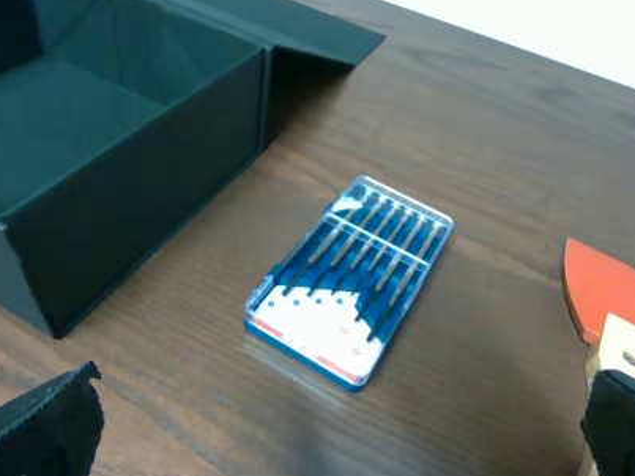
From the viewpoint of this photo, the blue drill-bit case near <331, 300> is 10.8 in away.
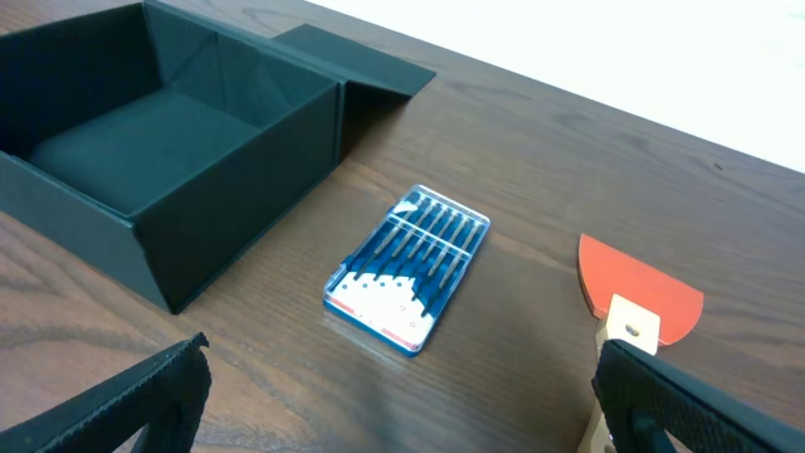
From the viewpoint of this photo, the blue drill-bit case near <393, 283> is 10.8 in away.
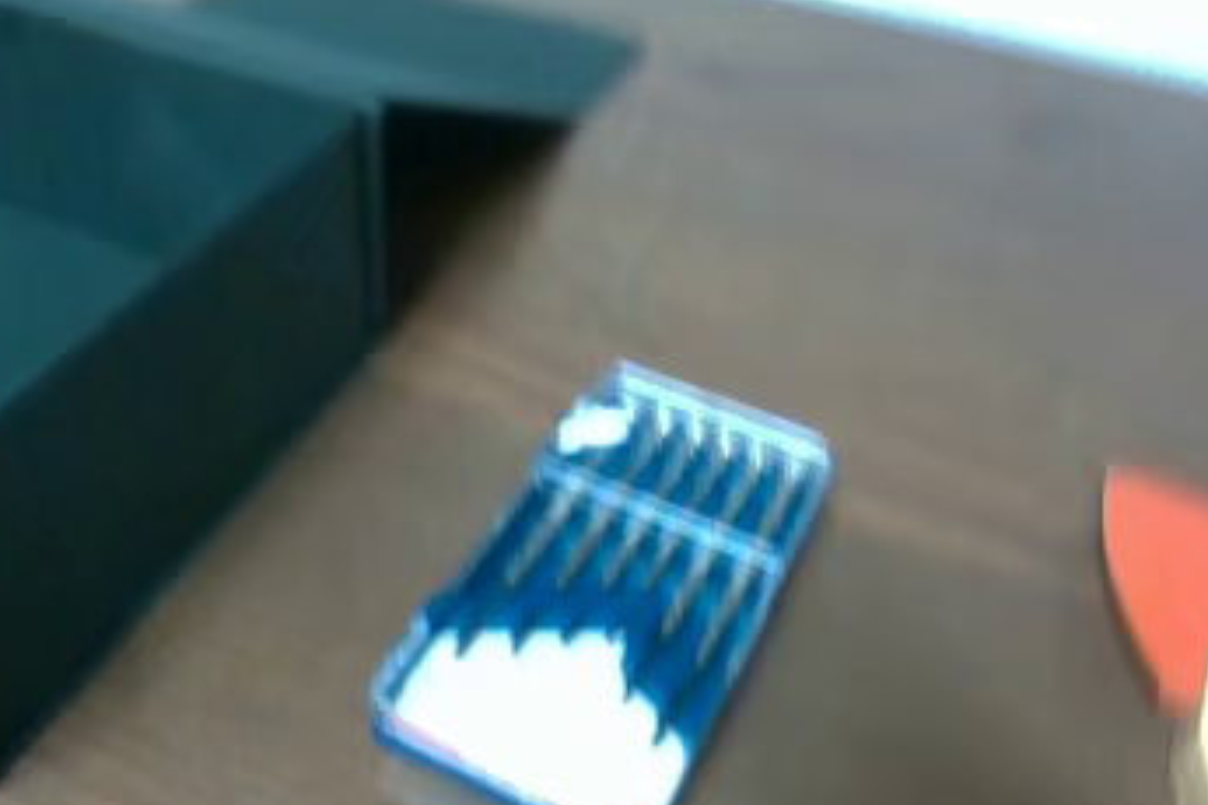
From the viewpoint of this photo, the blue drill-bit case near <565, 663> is 10.7 in away.
